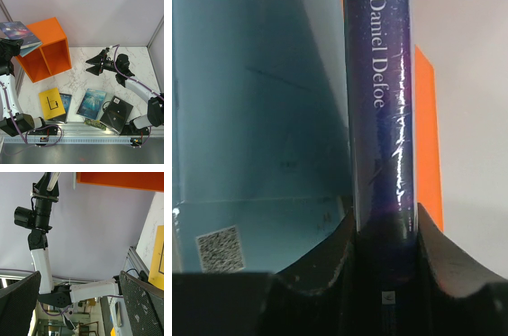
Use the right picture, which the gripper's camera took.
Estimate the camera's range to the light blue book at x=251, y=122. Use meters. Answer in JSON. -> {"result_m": 0.179}
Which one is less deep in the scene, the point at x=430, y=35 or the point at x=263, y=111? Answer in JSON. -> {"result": "point at x=263, y=111"}
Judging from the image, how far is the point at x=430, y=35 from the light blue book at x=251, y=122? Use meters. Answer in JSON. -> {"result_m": 0.372}
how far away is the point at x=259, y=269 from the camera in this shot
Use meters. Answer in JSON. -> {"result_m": 0.164}
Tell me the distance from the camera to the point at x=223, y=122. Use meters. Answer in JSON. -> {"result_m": 0.165}
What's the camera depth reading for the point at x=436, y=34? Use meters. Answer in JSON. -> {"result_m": 0.467}
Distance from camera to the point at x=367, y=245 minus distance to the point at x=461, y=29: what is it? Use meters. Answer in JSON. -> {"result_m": -0.352}
